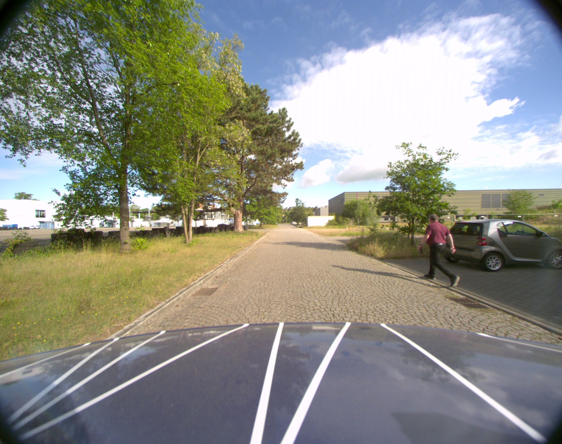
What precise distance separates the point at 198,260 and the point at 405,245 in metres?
9.38

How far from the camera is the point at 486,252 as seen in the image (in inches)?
229

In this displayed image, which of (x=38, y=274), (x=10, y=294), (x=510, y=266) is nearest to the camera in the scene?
(x=10, y=294)

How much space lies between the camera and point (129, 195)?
8770mm

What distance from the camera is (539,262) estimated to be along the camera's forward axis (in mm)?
5762

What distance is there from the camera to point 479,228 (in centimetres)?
614

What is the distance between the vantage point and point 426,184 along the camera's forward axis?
9120 mm

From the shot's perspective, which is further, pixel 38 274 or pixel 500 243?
pixel 500 243

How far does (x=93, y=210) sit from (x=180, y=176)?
3.89 metres

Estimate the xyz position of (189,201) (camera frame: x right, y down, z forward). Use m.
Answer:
(-4.21, -1.02, 8.98)

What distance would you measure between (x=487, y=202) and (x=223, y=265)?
83.6 metres

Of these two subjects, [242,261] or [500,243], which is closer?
[500,243]

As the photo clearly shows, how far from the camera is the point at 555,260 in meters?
5.83

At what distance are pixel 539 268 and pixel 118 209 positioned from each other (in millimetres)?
15891

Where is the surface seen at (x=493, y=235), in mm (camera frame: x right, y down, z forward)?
(6285, 339, 5872)

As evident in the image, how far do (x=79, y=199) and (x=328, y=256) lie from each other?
11.0 m

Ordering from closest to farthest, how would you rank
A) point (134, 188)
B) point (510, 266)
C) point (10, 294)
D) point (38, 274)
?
point (10, 294)
point (38, 274)
point (510, 266)
point (134, 188)

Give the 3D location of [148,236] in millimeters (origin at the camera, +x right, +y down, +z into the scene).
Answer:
(-9244, 868, 13632)

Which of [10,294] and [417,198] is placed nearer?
[10,294]

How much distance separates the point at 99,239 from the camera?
10.7 m

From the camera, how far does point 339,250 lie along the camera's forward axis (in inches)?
448

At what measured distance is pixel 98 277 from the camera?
206 inches

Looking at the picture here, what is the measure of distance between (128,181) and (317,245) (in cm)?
1071
